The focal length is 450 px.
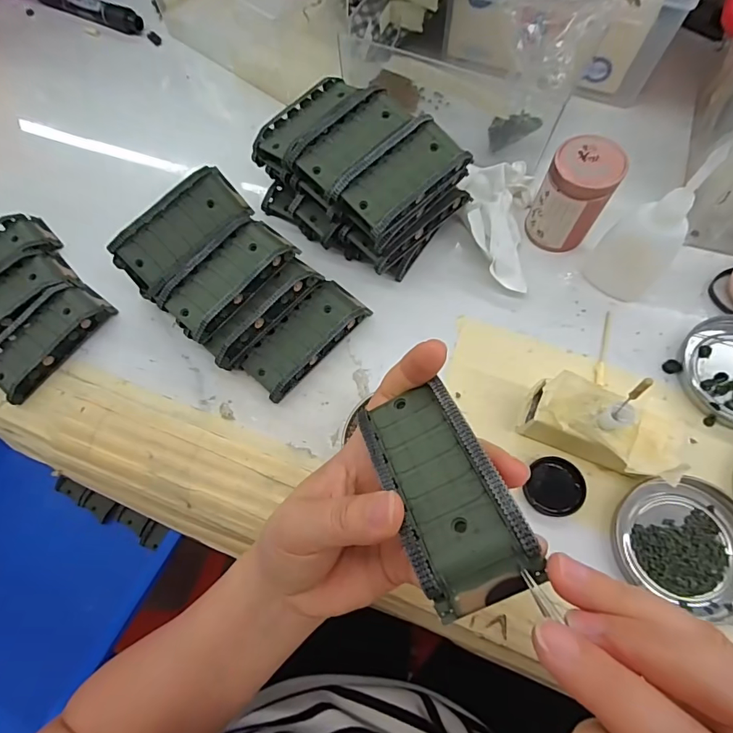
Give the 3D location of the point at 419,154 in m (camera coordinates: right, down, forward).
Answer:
(0.034, -0.141, 0.319)

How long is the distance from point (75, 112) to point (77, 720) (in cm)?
56.7

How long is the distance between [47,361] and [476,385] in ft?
1.005

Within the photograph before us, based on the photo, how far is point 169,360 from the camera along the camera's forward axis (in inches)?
12.97

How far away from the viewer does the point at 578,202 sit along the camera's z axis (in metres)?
0.318

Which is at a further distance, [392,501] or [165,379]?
[165,379]

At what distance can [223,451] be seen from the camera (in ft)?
0.961

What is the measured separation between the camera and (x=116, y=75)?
19.24 inches

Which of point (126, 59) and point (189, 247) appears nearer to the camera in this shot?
point (189, 247)

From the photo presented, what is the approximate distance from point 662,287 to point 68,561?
721mm

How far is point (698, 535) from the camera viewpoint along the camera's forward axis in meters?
0.276

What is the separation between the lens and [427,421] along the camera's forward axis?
0.665ft

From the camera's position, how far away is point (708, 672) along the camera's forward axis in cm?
12.2

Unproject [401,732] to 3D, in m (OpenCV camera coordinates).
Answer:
(0.024, 0.253, 0.297)

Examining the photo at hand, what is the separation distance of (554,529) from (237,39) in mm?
471

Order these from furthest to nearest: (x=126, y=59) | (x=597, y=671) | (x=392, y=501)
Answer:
(x=126, y=59)
(x=392, y=501)
(x=597, y=671)

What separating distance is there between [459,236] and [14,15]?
0.548 meters

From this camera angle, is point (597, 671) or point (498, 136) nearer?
point (597, 671)

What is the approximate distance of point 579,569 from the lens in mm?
153

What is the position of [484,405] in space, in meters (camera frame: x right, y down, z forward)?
(0.078, 0.028, 0.311)

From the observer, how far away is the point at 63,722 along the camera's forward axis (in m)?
0.258

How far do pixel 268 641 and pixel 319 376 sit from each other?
0.169 m

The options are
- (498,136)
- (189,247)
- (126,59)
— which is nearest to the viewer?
(189,247)
